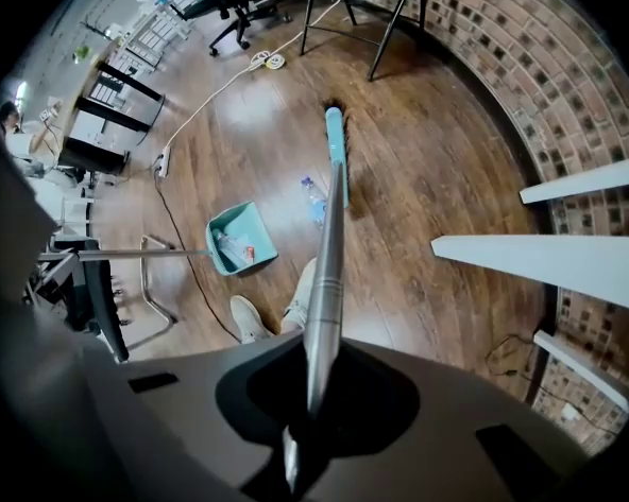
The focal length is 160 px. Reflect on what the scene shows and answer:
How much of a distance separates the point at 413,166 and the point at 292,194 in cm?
44.7

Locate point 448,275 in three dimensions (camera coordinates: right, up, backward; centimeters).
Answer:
(47.2, -8.8, -45.8)

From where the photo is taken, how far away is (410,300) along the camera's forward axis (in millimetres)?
499

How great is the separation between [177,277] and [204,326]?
1.051ft

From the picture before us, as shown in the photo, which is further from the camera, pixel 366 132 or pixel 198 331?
pixel 198 331

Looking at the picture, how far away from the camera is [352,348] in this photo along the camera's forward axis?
84mm

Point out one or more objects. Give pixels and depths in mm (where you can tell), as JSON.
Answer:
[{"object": "bottle", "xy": [315, 200]}, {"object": "dustpan", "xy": [238, 238], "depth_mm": 637}]

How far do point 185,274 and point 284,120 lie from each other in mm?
912

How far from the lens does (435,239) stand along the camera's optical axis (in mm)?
451

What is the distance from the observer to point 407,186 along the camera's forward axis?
0.472 metres

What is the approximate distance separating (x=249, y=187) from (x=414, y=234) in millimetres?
655

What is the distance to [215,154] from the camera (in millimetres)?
648

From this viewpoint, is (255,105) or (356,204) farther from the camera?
(255,105)

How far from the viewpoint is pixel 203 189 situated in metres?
0.675

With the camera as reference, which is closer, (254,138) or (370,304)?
(370,304)

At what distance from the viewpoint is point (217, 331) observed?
729mm

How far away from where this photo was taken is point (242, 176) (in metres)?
0.616

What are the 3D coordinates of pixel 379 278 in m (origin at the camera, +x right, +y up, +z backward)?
(0.224, -0.096, -0.521)
